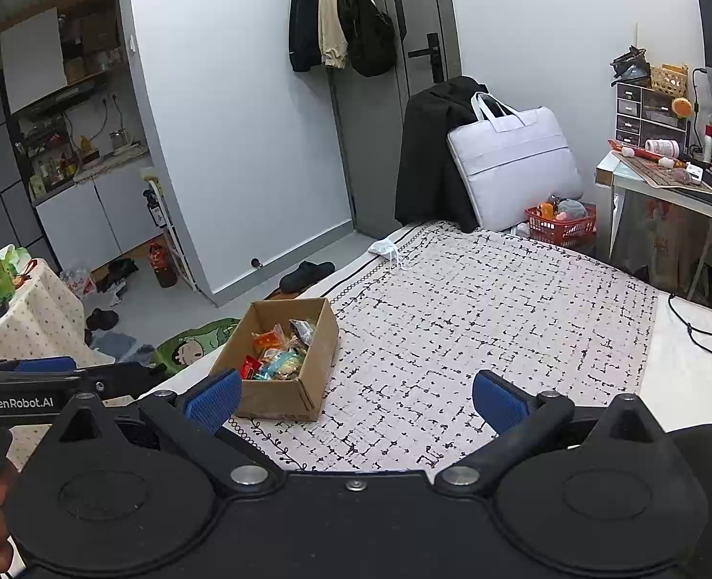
Query: How far is the surface at (482, 258) located from the surface at (492, 235) in millimeters?
Result: 101 mm
Query: How far is the surface at (320, 414) located from the surface at (130, 165) in millimeters?
Result: 2489 mm
Query: How far is the surface at (130, 239) located from the surface at (120, 248) in millimeters?
Result: 112 mm
Query: Distance from camera: which is greater, the surface at (130, 239) or the surface at (492, 235)?
Result: the surface at (130, 239)
Query: What's nearer the camera in this picture, the surface at (120, 248) or the surface at (446, 392)?
Result: the surface at (446, 392)
Query: Determine whether the surface at (130, 165) is positioned at a distance of less than 900 mm from the camera. Reply YES or NO.
Result: NO
Query: The surface at (482, 258) vs the surface at (320, 414), which is nearer the lens?
Result: the surface at (320, 414)
